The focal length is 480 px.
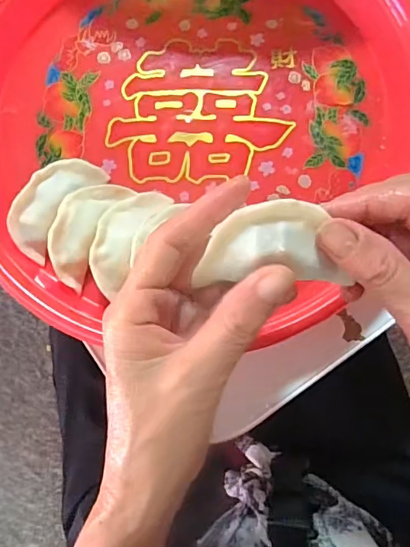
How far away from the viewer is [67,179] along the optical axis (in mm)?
319

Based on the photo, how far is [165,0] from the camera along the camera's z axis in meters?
0.35

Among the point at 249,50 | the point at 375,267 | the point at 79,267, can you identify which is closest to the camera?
the point at 375,267

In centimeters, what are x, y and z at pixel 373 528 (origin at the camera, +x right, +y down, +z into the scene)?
(11.8, 17.8, 33.6)

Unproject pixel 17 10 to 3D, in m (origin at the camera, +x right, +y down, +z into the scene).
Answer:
(-0.131, -0.183, 0.335)

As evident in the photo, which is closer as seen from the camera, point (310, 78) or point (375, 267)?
point (375, 267)

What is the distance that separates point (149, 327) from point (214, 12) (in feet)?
0.84

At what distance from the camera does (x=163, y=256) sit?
0.701 ft

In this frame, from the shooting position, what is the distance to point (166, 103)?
1.119ft

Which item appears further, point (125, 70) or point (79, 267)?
point (125, 70)

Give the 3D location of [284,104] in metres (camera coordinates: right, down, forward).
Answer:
(0.055, -0.118, 0.338)

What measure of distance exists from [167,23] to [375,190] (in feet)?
0.74

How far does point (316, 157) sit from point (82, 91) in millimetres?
172

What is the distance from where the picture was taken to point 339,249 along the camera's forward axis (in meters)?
0.21

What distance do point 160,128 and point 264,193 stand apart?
0.284 ft

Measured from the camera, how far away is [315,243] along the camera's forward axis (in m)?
0.21

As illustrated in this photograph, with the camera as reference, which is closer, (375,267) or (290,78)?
(375,267)

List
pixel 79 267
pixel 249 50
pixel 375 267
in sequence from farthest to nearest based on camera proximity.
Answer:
1. pixel 249 50
2. pixel 79 267
3. pixel 375 267

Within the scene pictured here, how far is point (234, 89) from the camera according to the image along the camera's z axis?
341 mm

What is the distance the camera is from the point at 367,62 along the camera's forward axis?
13.40 inches

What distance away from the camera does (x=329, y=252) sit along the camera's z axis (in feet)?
0.69

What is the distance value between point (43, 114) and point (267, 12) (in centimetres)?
17.6

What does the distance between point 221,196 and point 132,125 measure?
0.15m
